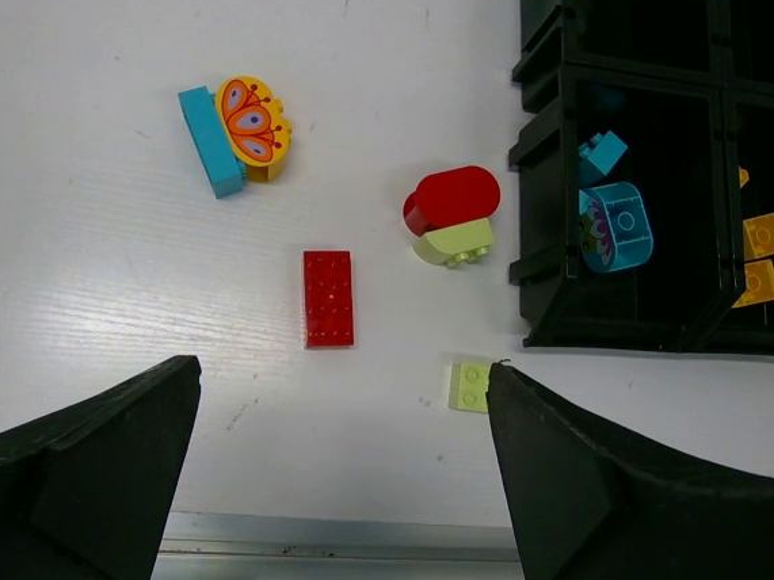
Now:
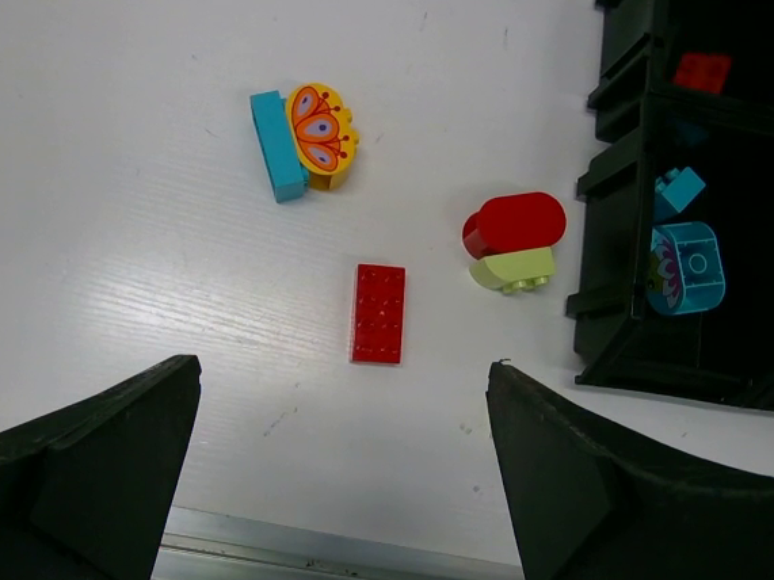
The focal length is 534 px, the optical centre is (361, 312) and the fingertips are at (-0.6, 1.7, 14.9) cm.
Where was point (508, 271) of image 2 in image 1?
[450, 245]
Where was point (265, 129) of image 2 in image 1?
[196, 126]
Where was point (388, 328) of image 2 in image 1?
[339, 311]
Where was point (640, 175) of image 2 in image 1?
[563, 141]
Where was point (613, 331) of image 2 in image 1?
[552, 292]
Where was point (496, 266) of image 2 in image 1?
[438, 241]
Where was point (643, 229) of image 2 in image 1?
[570, 193]
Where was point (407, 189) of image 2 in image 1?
[344, 173]
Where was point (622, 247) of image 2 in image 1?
[555, 212]
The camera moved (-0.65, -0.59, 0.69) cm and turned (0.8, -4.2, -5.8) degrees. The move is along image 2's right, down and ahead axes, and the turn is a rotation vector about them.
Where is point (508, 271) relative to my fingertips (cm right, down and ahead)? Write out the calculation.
In image 1: (450, 245)
Lens distortion: small, but the shift is too small to rely on once the turn is undone
Depth ≈ 34.6 cm
Right of the camera = (x - centre x) × depth / focal length = (508 - 361) × 34.6 / 534 = 9.5 cm
Down from the camera = (y - centre y) × depth / focal length = (271 - 312) × 34.6 / 534 = -2.7 cm
Offset = (right, down, depth) - fingertips = (9.5, -2.7, 34.6) - (-0.6, 1.7, 14.9) = (10.1, -4.4, 19.7) cm
Between the fingers? no
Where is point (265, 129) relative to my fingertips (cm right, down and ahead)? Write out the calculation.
In image 1: (196, 126)
Lens distortion: small
Without the rotation = (196, 126) rotated by (-0.8, 4.2, 5.8) degrees = (257, 124)
Disparity in x = 257 - 265 = -8 px, too small to triangulate
Depth ≈ 33.7 cm
Right of the camera ≈ -6.2 cm
Down from the camera ≈ -11.6 cm
Offset = (right, down, depth) - fingertips = (-6.2, -11.6, 33.7) - (-0.6, 1.7, 14.9) = (-5.6, -13.3, 18.8) cm
Between the fingers? no
